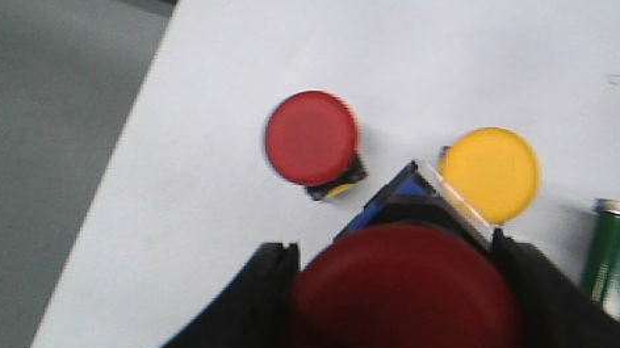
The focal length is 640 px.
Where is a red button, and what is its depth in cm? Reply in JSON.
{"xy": [313, 128], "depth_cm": 25.8}
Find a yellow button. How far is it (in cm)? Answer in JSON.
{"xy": [490, 166], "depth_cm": 25.3}
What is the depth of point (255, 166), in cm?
33.2
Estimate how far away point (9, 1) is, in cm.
121.1
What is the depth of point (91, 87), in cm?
118.0
